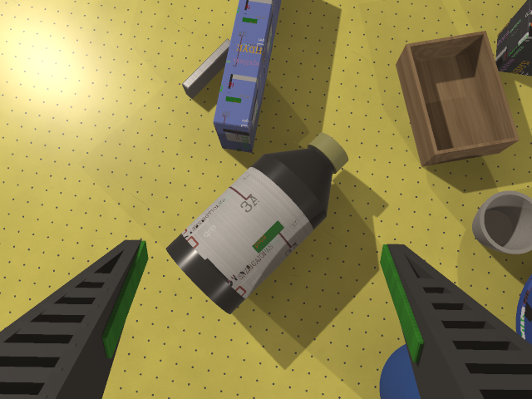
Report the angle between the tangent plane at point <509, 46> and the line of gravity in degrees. ~0 degrees.
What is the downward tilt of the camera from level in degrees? ~78 degrees.
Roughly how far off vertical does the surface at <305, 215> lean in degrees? ~45 degrees.
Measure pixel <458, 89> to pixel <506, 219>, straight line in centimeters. ~11.5 centimetres.
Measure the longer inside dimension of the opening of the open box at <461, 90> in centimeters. ~8.8 centimetres.
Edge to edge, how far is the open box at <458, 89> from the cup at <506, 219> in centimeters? ~3.6 centimetres.
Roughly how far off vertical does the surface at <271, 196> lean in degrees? ~88 degrees.
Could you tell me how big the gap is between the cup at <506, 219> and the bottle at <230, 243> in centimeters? ~10.2 centimetres.
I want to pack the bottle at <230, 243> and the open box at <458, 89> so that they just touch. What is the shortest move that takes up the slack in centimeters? ~6.5 centimetres.
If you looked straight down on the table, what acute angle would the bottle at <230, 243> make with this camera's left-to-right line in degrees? ~45 degrees.
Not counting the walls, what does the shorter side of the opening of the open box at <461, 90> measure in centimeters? ~6.0 centimetres.
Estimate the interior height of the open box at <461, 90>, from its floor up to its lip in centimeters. ~3.0 centimetres.
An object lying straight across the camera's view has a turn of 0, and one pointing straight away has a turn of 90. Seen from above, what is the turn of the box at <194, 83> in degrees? ~48 degrees.
